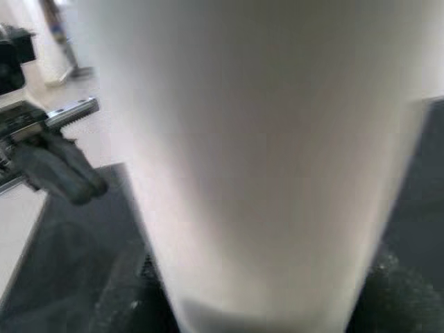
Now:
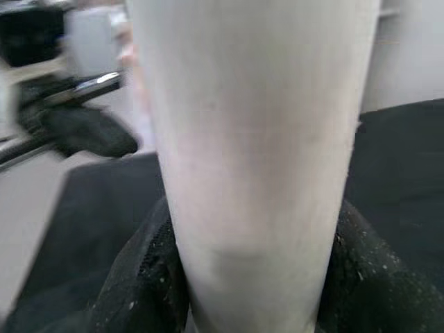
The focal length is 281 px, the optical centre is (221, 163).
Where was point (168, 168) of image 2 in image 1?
moved
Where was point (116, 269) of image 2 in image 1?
on the gripper
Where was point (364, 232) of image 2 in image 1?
on the gripper
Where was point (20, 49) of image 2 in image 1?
out of view
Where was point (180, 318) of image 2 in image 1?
out of view
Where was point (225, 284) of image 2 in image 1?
out of view
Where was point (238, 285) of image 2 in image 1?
out of view
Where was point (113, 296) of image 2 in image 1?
on the gripper
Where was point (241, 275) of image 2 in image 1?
out of view
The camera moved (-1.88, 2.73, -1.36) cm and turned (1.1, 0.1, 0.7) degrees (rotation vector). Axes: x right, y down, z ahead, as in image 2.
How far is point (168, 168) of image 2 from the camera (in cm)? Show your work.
Same point in image 1: it moved, so can't triangulate
Estimated depth ≈ 5.5 cm
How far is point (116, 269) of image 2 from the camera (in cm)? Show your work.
Same point in image 1: it moves with the camera, so can't triangulate
Estimated depth ≈ 6.1 cm
